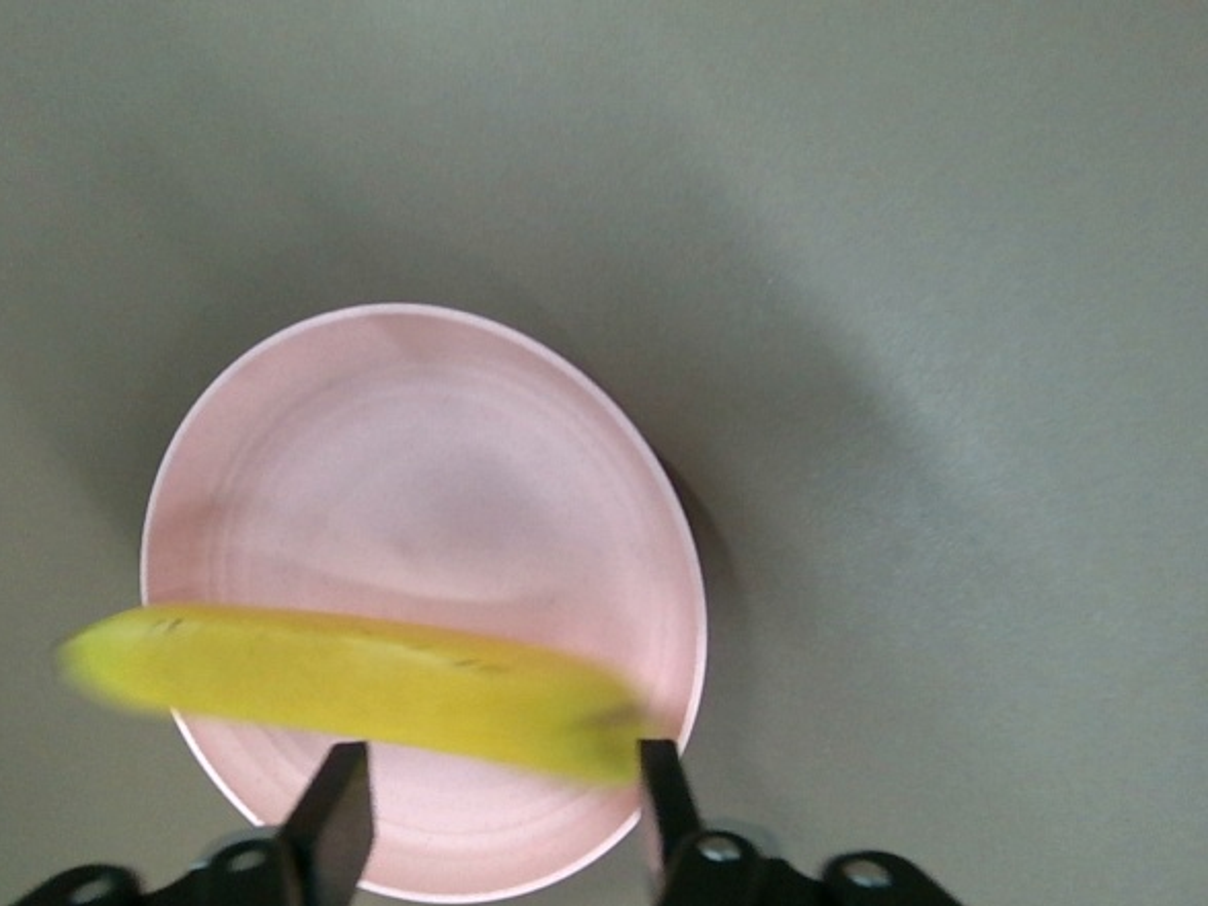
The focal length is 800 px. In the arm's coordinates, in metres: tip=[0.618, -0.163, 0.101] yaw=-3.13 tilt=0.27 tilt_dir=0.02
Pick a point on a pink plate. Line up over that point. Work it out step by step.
Pink plate: at (397, 461)
Spot straight below the gripper: (572, 686)
Offset right in the image ≈ -0.069 m
Offset up in the image ≈ 0.060 m
Image right, in the arm's axes = (cos(yaw), sin(yaw)) = (cos(-3.13), sin(-3.13)) = (-1.000, -0.012)
Image up, in the arm's axes = (-sin(yaw), cos(yaw)) = (0.012, -1.000)
Move = offset right * image right + offset up * image up = -0.069 * (-1.000, -0.012) + 0.060 * (0.012, -1.000) = (0.070, -0.059) m
Goal = tip + move = (0.618, -0.163) + (0.070, -0.059) = (0.688, -0.222) m
Length of the move = sqrt(0.070^2 + (-0.059)^2) = 0.092 m
Lined up already (within 0.02 m)? 0.092 >= 0.02, so no
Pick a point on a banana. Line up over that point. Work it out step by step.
Banana: at (329, 672)
Spot straight below the gripper: (572, 686)
Offset right in the image ≈ -0.070 m
Offset up in the image ≈ 0.002 m
Image right, in the arm's axes = (cos(yaw), sin(yaw)) = (cos(-3.13), sin(-3.13)) = (-1.000, -0.012)
Image up, in the arm's axes = (-sin(yaw), cos(yaw)) = (0.012, -1.000)
Move = offset right * image right + offset up * image up = -0.070 * (-1.000, -0.012) + 0.002 * (0.012, -1.000) = (0.070, -0.001) m
Goal = tip + move = (0.618, -0.163) + (0.070, -0.001) = (0.688, -0.164) m
Length of the move = sqrt(0.070^2 + (-0.001)^2) = 0.070 m
Lined up already (within 0.02 m)? 0.070 >= 0.02, so no
